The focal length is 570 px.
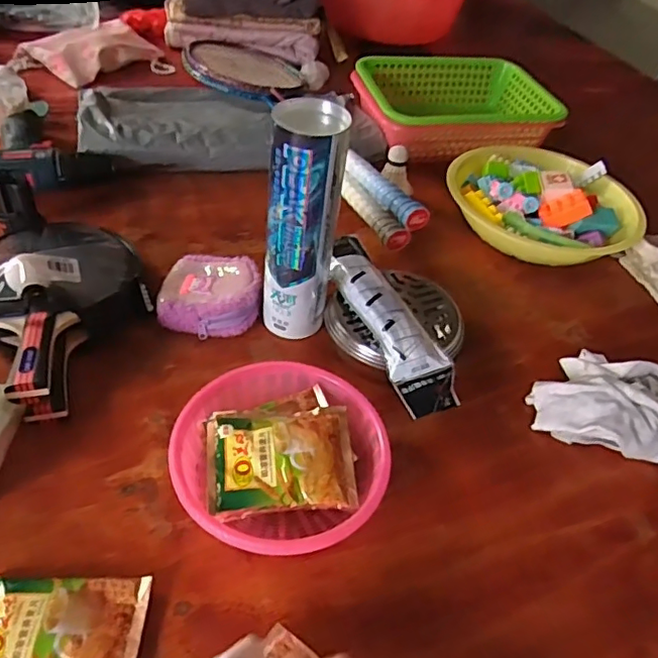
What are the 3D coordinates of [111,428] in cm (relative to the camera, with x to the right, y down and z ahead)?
(-19.3, 8.8, 50.6)

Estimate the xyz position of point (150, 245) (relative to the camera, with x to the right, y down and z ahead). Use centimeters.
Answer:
(-21.6, -10.1, 69.1)

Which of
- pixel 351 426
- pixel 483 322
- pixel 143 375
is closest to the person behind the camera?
pixel 351 426

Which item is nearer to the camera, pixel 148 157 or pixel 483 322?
pixel 483 322

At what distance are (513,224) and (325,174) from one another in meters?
0.33

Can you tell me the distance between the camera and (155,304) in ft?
1.95

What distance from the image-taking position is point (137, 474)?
476mm

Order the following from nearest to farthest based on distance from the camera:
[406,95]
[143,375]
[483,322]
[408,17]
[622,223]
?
[143,375]
[483,322]
[622,223]
[406,95]
[408,17]

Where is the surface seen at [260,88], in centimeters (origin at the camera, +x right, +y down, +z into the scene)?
(-10.8, -38.1, 90.2)

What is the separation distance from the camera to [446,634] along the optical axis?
41.1 cm

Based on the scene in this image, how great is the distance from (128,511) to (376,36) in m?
1.12

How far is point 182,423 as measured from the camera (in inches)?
18.29

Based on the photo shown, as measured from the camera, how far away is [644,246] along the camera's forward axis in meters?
0.72

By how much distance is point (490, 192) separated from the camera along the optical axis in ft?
2.39

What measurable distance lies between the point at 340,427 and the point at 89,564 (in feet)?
0.70

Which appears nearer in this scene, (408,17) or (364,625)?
(364,625)

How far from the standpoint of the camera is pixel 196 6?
3.393 ft

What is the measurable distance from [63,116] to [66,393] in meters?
0.57

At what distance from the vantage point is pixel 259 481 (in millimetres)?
431

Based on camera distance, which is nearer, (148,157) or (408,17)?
(148,157)

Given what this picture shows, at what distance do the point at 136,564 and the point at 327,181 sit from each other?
33.5cm

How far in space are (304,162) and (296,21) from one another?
0.73m

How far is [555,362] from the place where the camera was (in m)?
0.59
